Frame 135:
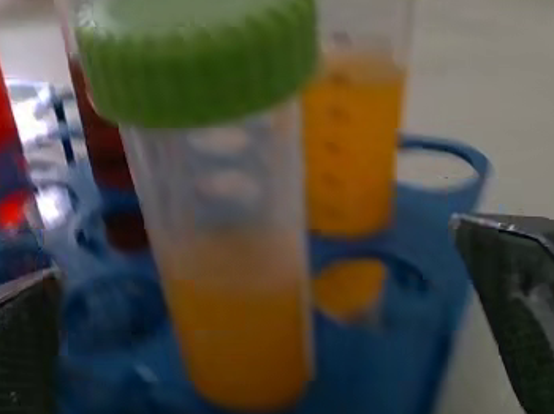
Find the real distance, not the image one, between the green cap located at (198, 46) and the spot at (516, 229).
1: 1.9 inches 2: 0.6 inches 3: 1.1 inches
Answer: 1
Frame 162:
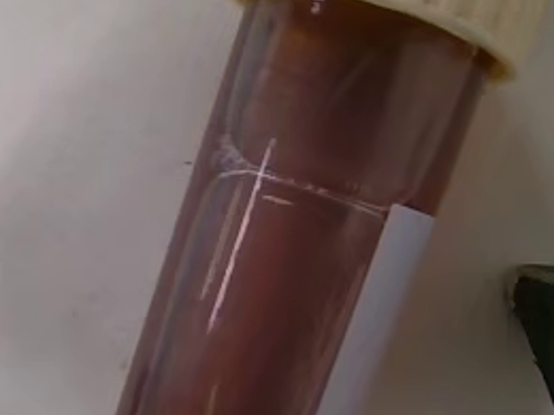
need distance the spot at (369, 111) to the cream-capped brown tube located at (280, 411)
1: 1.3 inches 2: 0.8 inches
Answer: 1
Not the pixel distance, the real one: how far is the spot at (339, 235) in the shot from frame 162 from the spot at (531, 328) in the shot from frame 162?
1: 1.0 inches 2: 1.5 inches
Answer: 1
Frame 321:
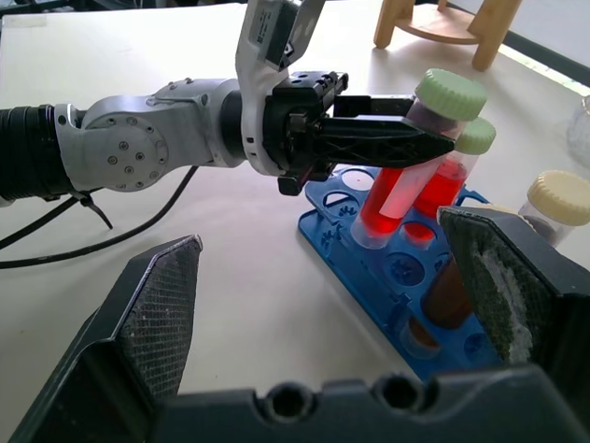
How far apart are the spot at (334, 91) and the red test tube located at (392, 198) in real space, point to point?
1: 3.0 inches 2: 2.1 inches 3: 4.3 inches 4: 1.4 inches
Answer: 1
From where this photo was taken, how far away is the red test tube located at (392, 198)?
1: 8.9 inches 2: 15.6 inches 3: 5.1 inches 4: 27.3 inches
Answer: 1
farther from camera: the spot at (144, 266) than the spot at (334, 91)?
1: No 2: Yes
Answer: 1
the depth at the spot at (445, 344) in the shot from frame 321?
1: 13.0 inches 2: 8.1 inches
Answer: 2
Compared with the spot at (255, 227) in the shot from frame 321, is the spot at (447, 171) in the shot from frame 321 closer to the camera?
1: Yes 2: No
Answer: 1
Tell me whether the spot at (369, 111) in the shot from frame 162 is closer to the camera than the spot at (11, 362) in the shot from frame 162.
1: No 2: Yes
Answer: 2
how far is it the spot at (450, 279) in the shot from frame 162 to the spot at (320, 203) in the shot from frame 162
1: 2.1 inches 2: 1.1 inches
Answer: 2
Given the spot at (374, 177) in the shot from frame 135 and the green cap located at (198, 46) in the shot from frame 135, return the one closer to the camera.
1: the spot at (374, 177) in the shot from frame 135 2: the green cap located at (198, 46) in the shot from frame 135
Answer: 2
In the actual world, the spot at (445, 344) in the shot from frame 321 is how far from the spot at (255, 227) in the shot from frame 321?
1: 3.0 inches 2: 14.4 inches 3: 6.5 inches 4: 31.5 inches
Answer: 3
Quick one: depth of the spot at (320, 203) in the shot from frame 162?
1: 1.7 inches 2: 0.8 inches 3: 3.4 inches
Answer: 3
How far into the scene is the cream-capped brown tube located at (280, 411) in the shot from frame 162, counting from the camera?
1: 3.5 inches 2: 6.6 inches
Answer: 1
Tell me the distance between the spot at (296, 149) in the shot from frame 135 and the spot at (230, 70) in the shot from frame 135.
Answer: 0.9 inches
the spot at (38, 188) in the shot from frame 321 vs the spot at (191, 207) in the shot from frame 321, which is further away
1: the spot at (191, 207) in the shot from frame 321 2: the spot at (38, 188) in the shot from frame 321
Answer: 1
